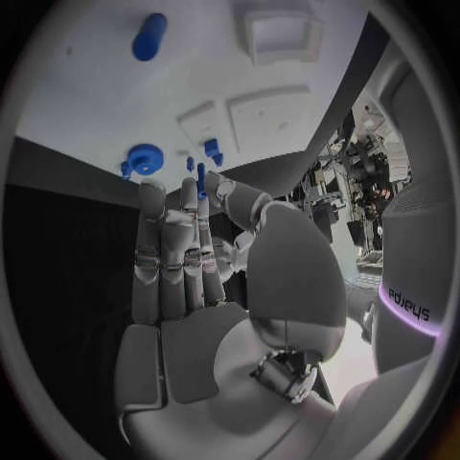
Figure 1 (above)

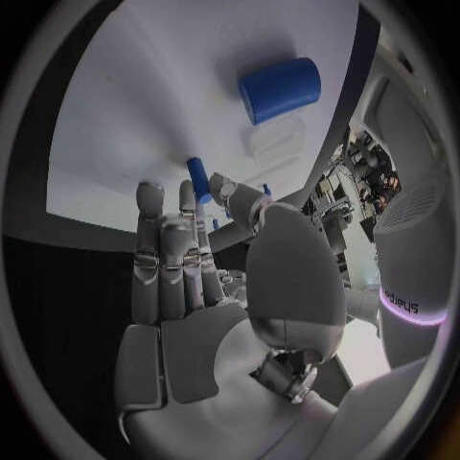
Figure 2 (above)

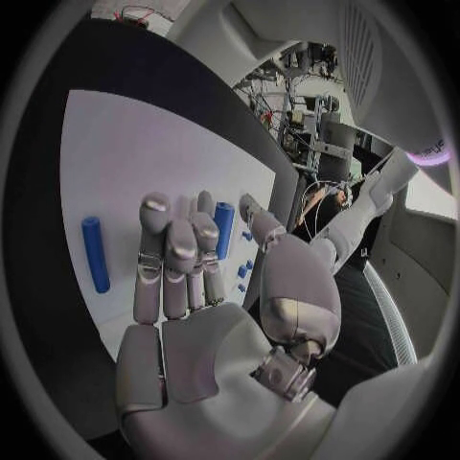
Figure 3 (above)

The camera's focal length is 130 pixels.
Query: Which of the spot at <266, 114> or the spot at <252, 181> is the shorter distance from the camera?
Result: spot at <252, 181>
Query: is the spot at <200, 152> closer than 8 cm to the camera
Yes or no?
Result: no
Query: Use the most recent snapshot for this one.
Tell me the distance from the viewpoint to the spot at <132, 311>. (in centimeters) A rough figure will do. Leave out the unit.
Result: 12
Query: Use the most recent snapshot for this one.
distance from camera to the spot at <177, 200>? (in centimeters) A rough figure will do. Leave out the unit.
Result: 14
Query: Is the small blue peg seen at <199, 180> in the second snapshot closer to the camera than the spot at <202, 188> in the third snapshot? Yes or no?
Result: yes
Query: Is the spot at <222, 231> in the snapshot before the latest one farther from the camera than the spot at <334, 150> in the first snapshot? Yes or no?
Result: no
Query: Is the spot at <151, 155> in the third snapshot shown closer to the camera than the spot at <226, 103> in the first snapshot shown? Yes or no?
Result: yes
